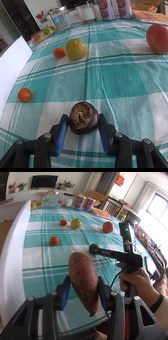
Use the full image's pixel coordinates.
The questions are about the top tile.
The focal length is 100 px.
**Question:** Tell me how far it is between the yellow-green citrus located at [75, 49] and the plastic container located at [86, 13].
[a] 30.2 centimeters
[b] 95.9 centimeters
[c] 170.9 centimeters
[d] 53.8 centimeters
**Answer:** a

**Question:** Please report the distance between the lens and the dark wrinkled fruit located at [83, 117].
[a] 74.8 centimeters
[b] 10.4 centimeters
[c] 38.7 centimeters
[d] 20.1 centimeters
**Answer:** b

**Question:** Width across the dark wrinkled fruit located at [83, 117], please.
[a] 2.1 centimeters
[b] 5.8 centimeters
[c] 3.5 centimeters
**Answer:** c

